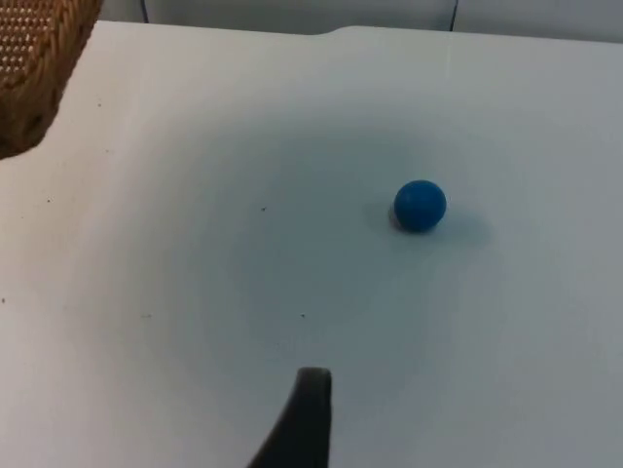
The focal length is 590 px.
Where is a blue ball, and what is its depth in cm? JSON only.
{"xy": [419, 209], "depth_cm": 49.0}
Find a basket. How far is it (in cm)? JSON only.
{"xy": [44, 33], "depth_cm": 37.0}
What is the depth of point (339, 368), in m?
0.429
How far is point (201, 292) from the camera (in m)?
0.471
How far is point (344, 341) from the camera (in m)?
0.443
